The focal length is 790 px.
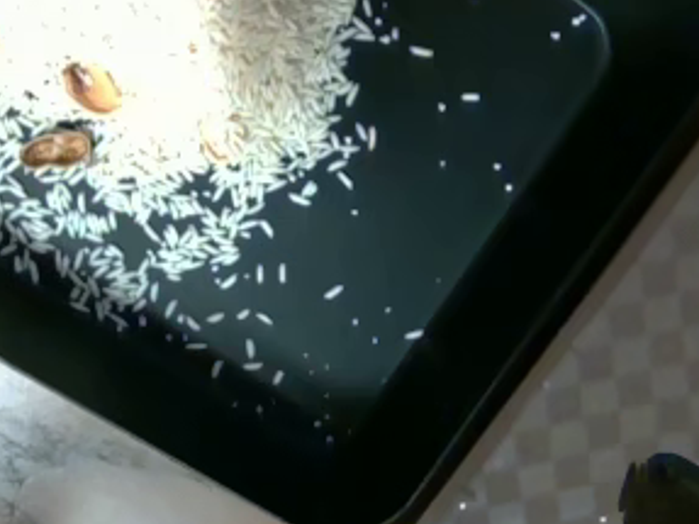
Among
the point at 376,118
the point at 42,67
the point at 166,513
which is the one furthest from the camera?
the point at 166,513

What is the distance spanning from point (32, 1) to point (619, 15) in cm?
17.5

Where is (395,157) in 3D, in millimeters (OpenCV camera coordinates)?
(14, -33, 249)

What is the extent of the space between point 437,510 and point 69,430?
12.7cm

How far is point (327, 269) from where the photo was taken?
253 millimetres

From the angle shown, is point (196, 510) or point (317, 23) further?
point (196, 510)

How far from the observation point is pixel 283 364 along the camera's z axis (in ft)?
0.845

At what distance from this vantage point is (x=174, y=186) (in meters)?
0.239

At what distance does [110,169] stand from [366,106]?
81 mm

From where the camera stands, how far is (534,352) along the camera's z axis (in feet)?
0.888

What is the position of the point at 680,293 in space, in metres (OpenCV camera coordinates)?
(0.110, 0.010, 0.276)

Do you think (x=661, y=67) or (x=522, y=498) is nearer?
(x=661, y=67)

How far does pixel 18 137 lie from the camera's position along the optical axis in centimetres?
22.7

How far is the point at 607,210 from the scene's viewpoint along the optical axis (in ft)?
0.754

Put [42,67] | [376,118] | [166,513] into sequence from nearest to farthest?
[42,67] < [376,118] < [166,513]

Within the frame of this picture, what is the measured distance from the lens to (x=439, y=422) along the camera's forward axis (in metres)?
0.238

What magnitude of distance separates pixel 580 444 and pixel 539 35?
0.455 ft

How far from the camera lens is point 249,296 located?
251 millimetres

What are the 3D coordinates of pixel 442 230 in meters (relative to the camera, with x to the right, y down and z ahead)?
(0.029, -0.010, 0.257)

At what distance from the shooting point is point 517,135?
0.254m

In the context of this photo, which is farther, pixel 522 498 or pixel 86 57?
pixel 522 498

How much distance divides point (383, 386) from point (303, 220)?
0.202 feet

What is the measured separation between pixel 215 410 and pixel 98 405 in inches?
1.77
